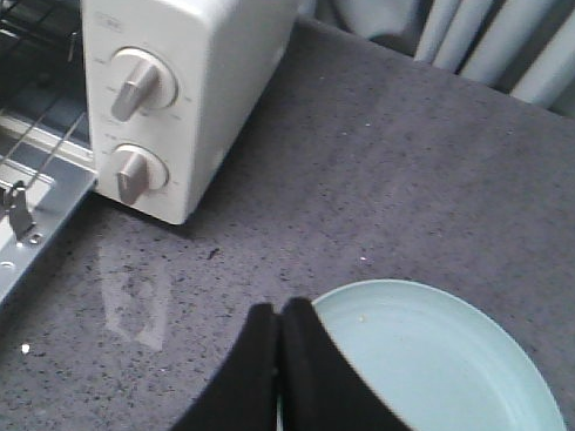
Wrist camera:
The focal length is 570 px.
Give me the depth of the surface at (566, 17). Use a full sentence.
The surface at (566, 17) has a depth from the camera of 0.547 meters.

Report the depth value at the pale green plate at (457, 390). Use a full sentence.
From the lens, the pale green plate at (457, 390) is about 0.395 meters away.

Check whether the distance from the camera to the surface at (283, 199) exceeds 1 meter.
no

